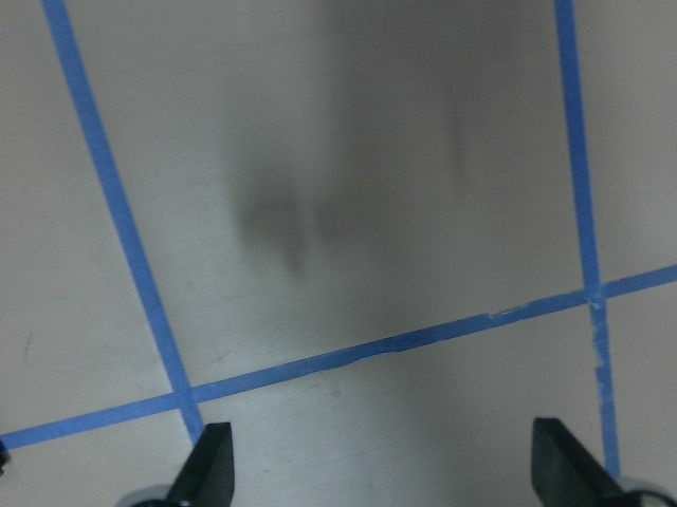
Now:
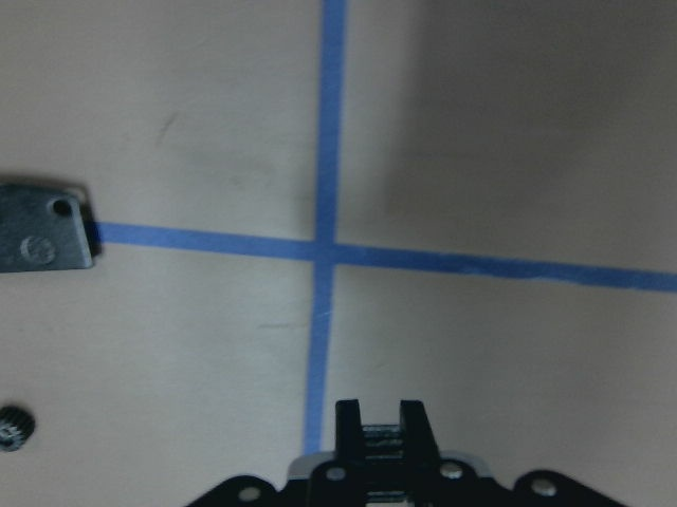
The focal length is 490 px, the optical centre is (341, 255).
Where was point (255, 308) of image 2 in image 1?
[148, 461]
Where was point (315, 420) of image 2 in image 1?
out of view
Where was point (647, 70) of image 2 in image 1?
[372, 185]
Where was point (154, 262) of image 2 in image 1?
[53, 452]
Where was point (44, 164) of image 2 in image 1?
out of view
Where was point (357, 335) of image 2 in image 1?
[240, 454]
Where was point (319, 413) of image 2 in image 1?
out of view
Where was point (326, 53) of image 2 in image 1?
[128, 253]
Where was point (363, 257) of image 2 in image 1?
[219, 391]
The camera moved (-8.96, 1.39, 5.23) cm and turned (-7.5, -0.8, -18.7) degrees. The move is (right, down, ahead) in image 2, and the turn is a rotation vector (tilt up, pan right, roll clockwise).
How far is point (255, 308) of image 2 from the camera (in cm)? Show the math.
Match in image 1: (148, 461)
Lens distortion: small
With the camera's turn undone = (148, 461) rotated by (7.5, 0.8, 18.7) degrees = (119, 322)
Disparity in x = 119 - 255 = -136 px
Pixels from centre = 119 - 341 = -222 px
Depth = (focal length * move right - pixels from centre * move ahead) / disparity = (490 * (-8.96) - (-222) * 5.23) / (-136) = (-4390.4 - (-1161.06)) / (-136) = -3229.34 / (-136) = 23.7 cm
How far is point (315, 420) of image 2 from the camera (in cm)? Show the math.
Match in image 1: out of view, so can't triangulate
Depth by eye ~ 26.1 cm
